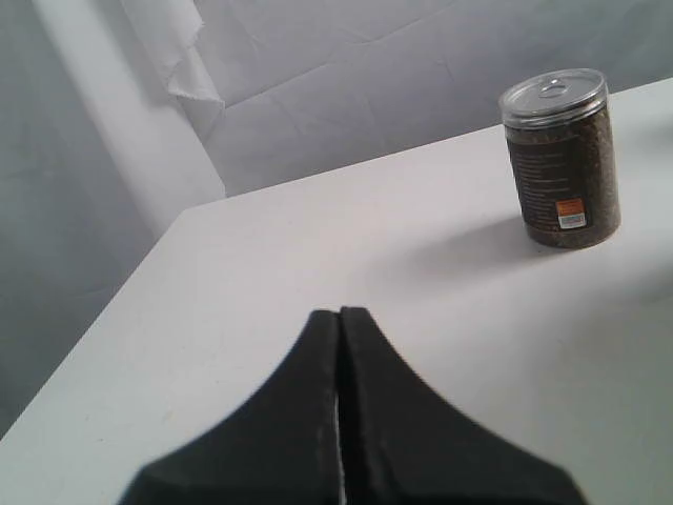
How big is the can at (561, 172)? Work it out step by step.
True size ≈ 13.0 cm
Endpoints: (551, 73), (569, 248)
Size in pixels = √((569 - 551)² + (248 - 73)²) = 176 px
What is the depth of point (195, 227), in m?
0.699
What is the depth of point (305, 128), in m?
0.813
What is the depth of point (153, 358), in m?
0.481
